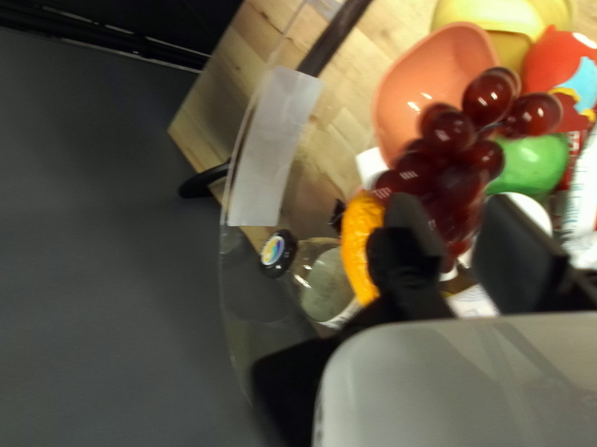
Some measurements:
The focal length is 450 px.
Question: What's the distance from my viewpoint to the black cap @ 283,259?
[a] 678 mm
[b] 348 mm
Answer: [b] 348 mm

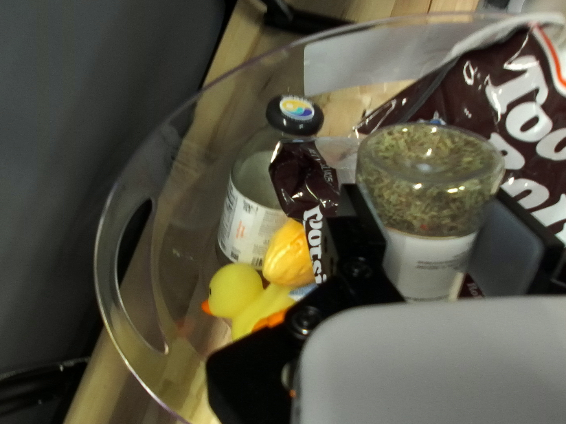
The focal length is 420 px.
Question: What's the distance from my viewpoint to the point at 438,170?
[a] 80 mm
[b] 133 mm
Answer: [b] 133 mm

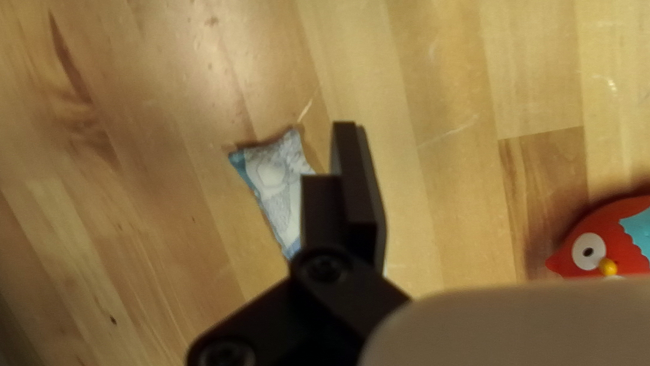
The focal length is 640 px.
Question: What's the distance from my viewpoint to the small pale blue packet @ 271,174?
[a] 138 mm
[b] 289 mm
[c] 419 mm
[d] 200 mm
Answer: [b] 289 mm

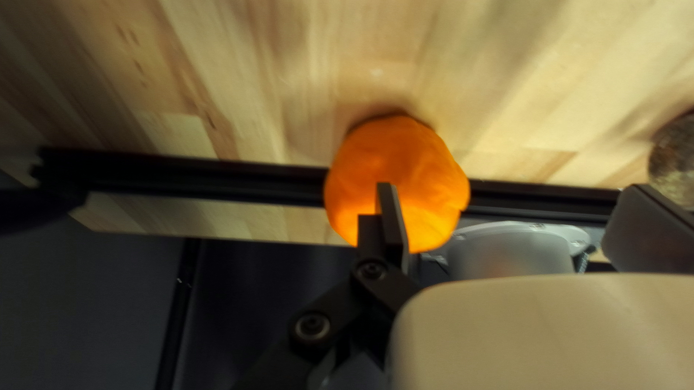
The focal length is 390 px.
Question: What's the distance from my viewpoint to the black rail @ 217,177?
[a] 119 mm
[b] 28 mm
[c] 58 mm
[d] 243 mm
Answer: [d] 243 mm

